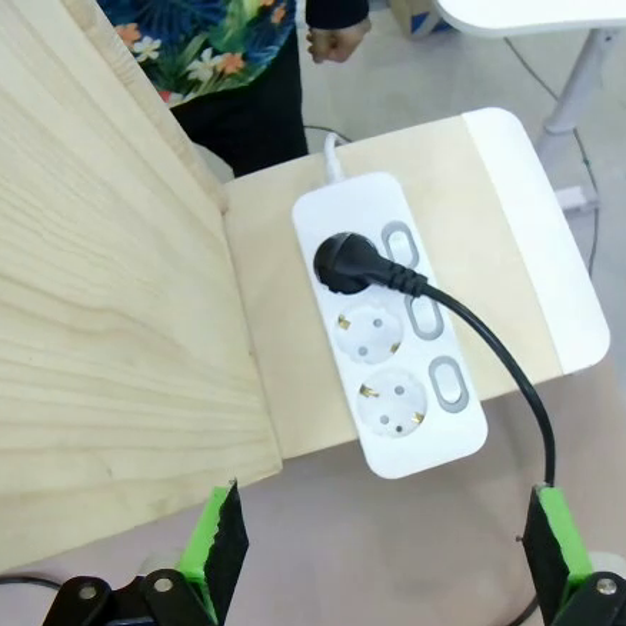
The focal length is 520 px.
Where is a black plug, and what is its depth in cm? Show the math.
Pixel: (349, 263)
Opposite edges: (313, 262), (403, 265)
Apparent span = √((403 - 313)² + (265 - 262)²) = 90 px
Physical span ≈ 5.1 cm
Distance = focal length · physical span / apparent span = 520 · 5.1 / 90 = 29.5 cm
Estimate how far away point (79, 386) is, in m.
0.118
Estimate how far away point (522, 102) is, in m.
1.416
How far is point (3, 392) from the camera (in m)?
0.087
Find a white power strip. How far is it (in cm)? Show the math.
Pixel: (409, 389)
Opposite edges: (340, 182), (434, 464)
Apparent span = √((434 - 340)² + (464 - 182)²) = 297 px
Physical span ≈ 17.8 cm
Distance = focal length · physical span / apparent span = 520 · 17.8 / 297 = 31.2 cm
